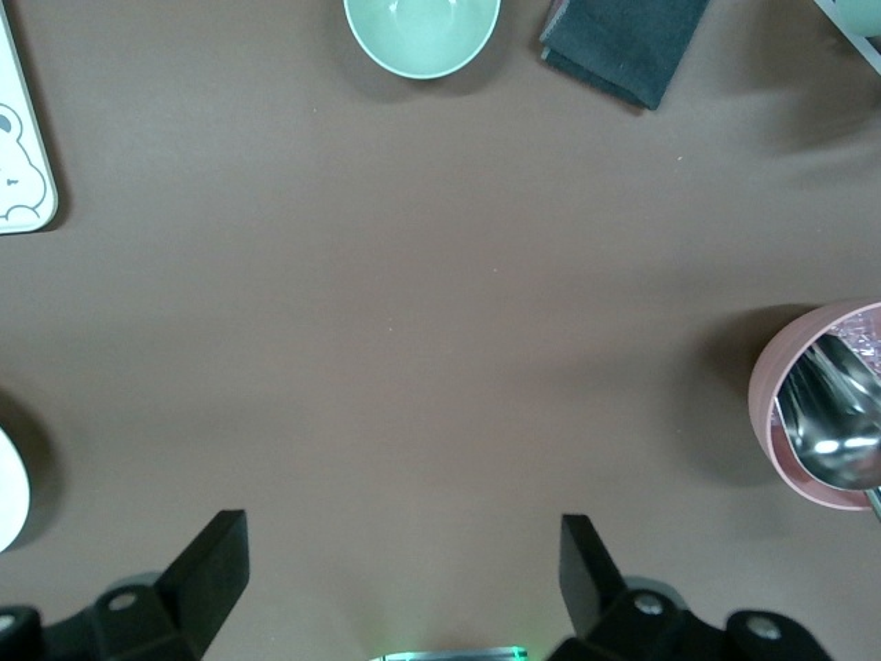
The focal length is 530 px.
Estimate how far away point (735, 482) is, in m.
0.58
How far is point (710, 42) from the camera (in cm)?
46.2
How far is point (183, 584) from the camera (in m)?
0.11
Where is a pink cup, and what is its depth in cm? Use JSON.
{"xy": [790, 343], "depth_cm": 48.0}
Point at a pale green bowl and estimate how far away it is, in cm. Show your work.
Pixel: (415, 37)
Edge pixels: (357, 39), (487, 39)
Size in the image = 487 − 357 = 130 px
Physical size ≈ 10.5 cm
Distance = focal length × physical size ÷ size in the image = 530 × 10.5 ÷ 130 = 42.8 cm
